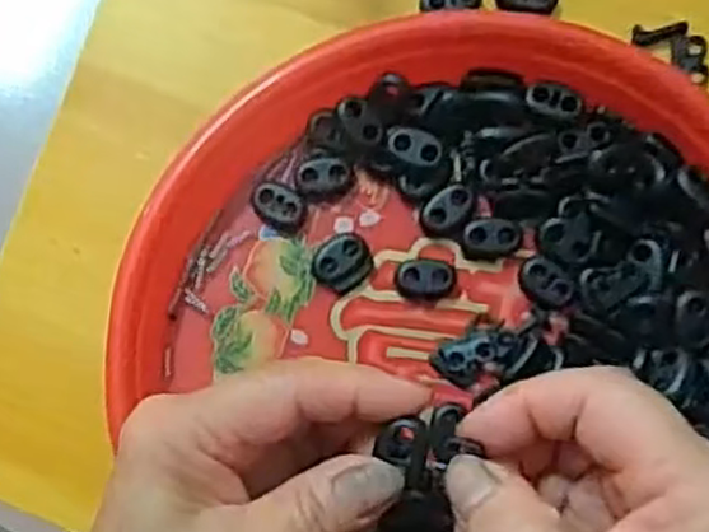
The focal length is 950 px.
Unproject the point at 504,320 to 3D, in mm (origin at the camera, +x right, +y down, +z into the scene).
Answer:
(53, 21, 363)

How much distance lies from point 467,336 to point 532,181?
5.8 centimetres

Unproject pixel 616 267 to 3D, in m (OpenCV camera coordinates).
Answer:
(0.089, 0.003, 0.361)

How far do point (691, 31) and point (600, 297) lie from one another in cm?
10.2

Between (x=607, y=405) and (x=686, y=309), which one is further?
(x=686, y=309)

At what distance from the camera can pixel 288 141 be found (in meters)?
0.366

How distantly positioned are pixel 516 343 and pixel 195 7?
6.83 inches

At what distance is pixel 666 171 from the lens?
0.357 m

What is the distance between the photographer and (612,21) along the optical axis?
15.10 inches

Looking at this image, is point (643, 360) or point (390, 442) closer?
point (390, 442)

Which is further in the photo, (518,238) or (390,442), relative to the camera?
(518,238)

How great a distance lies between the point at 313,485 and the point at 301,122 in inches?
5.86

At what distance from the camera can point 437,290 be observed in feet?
1.187

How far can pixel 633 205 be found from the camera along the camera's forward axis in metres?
0.363

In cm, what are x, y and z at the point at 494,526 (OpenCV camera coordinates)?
(3.5, 6.5, 24.2)

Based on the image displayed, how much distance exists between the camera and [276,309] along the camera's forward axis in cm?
36.2

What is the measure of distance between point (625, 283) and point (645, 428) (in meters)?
0.118

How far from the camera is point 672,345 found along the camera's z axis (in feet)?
1.156

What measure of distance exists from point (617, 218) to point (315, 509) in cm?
16.6

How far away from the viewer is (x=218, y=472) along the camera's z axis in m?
0.258

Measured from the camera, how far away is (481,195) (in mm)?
365
